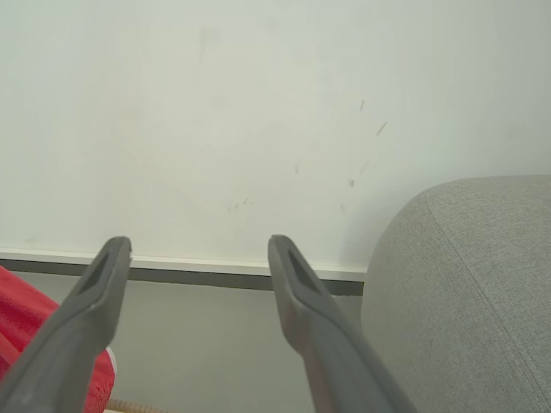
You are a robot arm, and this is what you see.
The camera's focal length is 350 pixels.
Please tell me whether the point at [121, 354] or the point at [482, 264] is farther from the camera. the point at [121, 354]
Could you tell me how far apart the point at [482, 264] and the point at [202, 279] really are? 52.5 centimeters
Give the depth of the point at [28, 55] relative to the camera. 51.0 centimeters
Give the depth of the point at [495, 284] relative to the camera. 30.3 centimeters
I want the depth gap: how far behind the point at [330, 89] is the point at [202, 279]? 19.0 centimeters
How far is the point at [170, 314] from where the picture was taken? 66.1 centimeters
